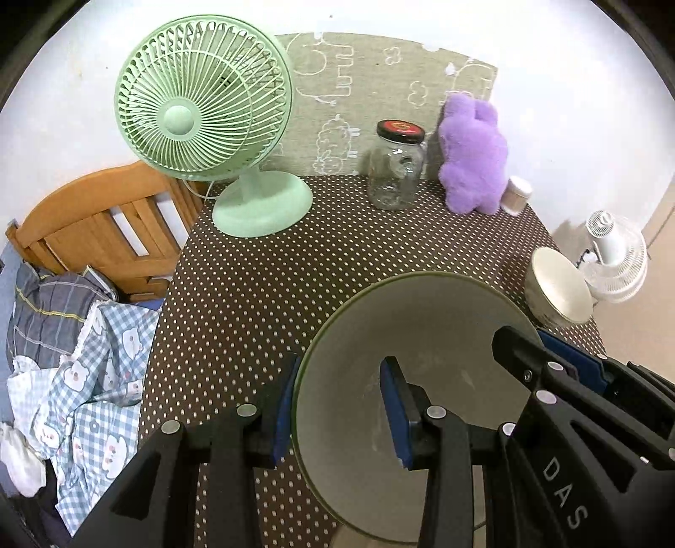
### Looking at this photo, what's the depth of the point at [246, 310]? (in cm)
29.8 centimetres.

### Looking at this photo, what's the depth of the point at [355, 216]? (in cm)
39.8 centimetres.

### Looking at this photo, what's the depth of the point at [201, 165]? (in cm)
23.1 centimetres.

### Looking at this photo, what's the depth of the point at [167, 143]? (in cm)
19.3 centimetres.

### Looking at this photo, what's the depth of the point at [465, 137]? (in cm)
33.4 centimetres.

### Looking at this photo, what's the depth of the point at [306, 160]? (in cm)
44.7 centimetres.

